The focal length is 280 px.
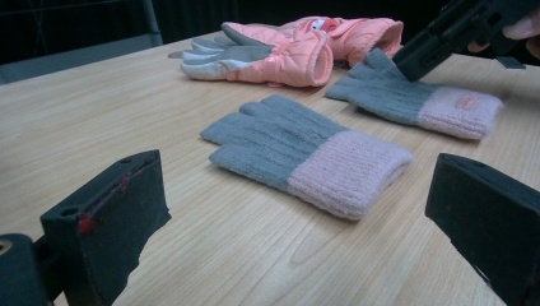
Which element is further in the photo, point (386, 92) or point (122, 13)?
point (122, 13)

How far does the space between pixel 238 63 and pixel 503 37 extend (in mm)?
253

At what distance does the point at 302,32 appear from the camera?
390 millimetres

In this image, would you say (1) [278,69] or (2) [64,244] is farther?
(1) [278,69]

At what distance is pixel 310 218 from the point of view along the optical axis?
0.550 ft

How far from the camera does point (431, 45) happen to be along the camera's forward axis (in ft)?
0.806

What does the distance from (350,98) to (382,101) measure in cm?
3.1

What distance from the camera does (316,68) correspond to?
12.32 inches

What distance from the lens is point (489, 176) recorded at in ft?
0.230

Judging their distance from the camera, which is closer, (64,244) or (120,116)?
(64,244)

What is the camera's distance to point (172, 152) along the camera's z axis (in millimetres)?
232

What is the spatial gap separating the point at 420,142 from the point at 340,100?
9.9cm

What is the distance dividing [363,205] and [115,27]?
56.36 inches

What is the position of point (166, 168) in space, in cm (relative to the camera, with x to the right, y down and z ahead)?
(-8.0, 1.2, 21.3)

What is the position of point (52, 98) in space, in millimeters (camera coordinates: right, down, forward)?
(-266, -67, 335)

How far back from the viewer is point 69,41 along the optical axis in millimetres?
1164

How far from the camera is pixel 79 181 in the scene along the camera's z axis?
20.5cm

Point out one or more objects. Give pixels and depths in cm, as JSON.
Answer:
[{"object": "small pink tag", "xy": [466, 101], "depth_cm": 25.3}]
